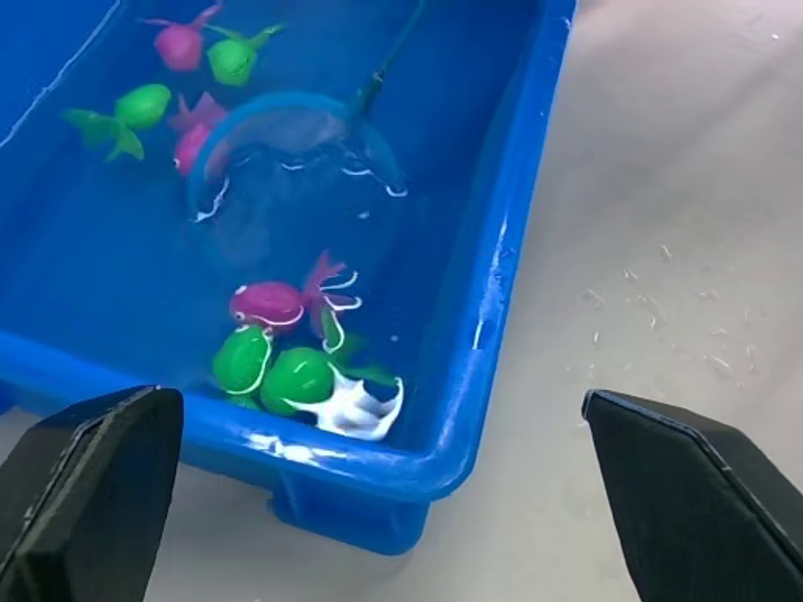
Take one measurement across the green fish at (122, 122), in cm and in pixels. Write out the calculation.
Actual span ≈ 2.1 cm
Edge pixels: (116, 102), (132, 154)
Span in the image = √((132 − 116)² + (154 − 102)²) = 54 px
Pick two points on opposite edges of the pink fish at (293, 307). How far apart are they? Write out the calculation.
Actual span ≈ 3.8 cm
Edge pixels: (254, 324), (356, 280)
Span in the image = √((356 − 254)² + (324 − 280)²) = 111 px
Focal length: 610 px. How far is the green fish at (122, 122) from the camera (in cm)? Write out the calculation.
Distance from the camera = focal length × actual span / span in the image = 610 × 2.1 / 54 = 23.7 cm
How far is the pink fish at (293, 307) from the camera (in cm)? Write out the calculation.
Distance from the camera = focal length × actual span / span in the image = 610 × 3.8 / 111 = 20.9 cm
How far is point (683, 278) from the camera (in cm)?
24.1
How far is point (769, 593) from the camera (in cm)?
6.1
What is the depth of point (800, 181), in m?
0.27
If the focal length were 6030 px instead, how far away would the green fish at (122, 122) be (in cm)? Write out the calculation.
Distance from the camera = focal length × actual span / span in the image = 6030 × 2.1 / 54 = 234.5 cm
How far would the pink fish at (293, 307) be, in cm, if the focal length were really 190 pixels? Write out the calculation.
Distance from the camera = focal length × actual span / span in the image = 190 × 3.8 / 111 = 6.5 cm
